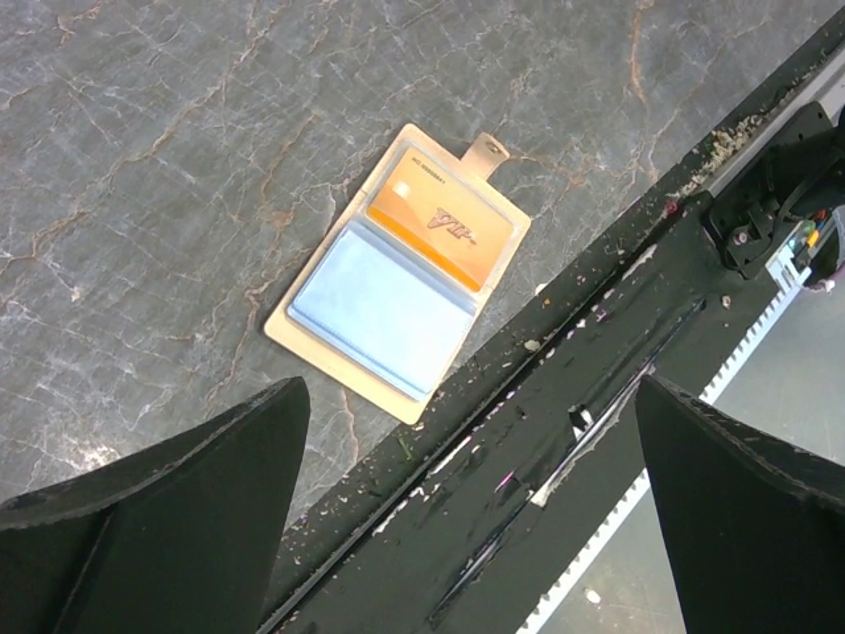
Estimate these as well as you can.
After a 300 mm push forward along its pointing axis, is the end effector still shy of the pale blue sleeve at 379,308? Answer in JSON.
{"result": false}

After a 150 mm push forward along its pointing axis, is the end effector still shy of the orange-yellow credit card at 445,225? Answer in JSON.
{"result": true}

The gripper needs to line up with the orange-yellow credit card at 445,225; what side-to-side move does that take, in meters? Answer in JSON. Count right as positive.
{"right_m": -0.018}

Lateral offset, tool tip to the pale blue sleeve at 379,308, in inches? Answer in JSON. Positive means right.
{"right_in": -2.2}

